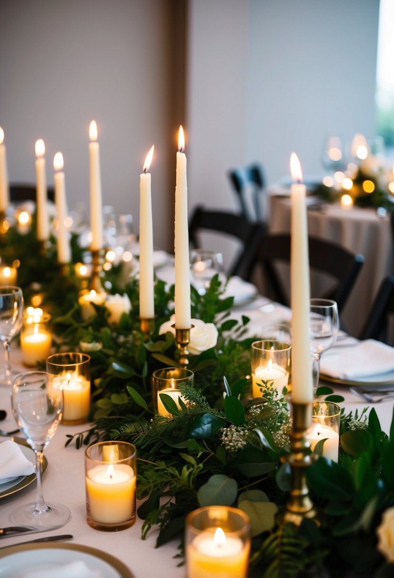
Operator: Judging true size rather than image size, which is larger, the glass votive holder at (110, 486) or the wine glass at (39, 435)?
Robot: The wine glass
Operator: Judging from the image, how far is the wine glass at (39, 435) from the glass votive holder at (110, 486) (feet)?
Robot: 0.4 ft
Operator: Would the glass votive holder at (110, 486) make it through a 0.51 ft-wide passage? Reply YES or NO.
Robot: YES
